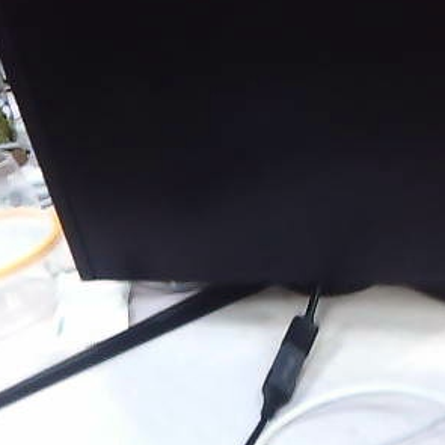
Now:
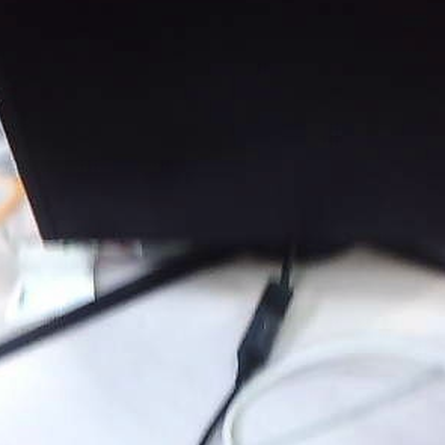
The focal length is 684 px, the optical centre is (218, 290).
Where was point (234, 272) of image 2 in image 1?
[261, 304]
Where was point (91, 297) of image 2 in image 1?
[125, 327]
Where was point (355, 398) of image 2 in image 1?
[375, 437]
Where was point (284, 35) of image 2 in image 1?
[306, 89]
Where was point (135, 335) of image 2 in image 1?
[166, 367]
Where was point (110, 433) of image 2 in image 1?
out of view
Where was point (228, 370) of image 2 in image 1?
[253, 405]
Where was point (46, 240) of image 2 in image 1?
[83, 274]
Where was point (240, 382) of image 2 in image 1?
[265, 417]
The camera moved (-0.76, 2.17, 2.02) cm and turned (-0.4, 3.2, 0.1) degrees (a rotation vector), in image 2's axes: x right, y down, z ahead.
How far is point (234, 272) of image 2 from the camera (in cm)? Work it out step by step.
Same point in image 1: (261, 304)
Lens distortion: small
With the camera's turn undone = (261, 304) rotated by (0.4, -3.2, -0.1) degrees = (223, 299)
Shift in y = 299 − 272 = 27 px
Pixels from centre = 299 − 290 = 9 px
Depth = (focal length × move down − pixels from centre × move ahead) / shift = (684 × 2.17 − 9 × 2.02) / 27 = (1484.28 − 18.18) / 27 = 1466.1 / 27 = 54.3 cm
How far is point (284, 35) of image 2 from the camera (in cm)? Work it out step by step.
Same point in image 1: (306, 89)
Lens distortion: small
With the camera's turn undone = (306, 89) rotated by (0.4, -3.2, -0.1) degrees = (267, 85)
Shift in y = 85 − 35 = 50 px
Pixels from centre = 85 − 290 = -205 px
Depth = (focal length × move down − pixels from centre × move ahead) / shift = (684 × 2.17 − (-205) × 2.02) / 50 = (1484.28 − (-414.1)) / 50 = 1898.38 / 50 = 38.0 cm
